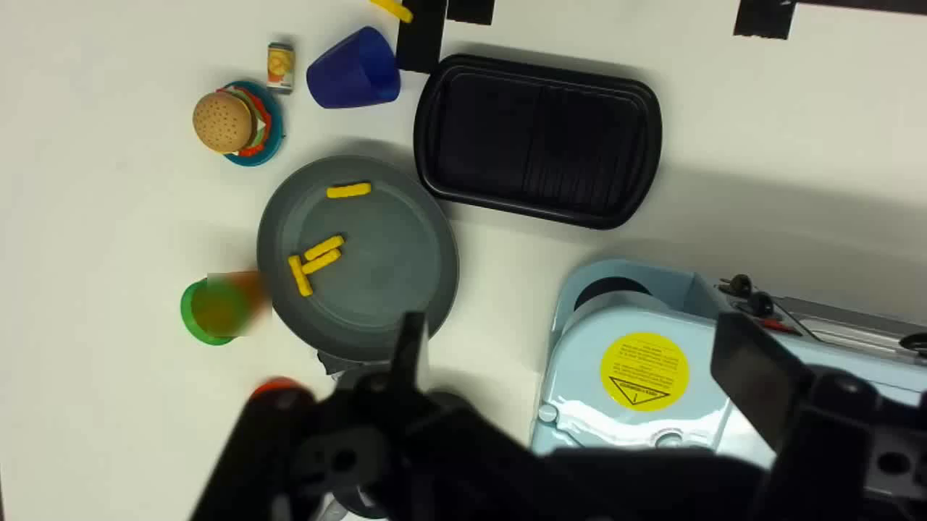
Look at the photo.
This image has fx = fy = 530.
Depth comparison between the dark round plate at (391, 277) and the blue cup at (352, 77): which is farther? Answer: the dark round plate
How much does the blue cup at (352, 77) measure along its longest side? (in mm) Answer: 97 millimetres
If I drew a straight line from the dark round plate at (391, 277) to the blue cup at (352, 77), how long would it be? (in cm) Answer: 24.0 centimetres
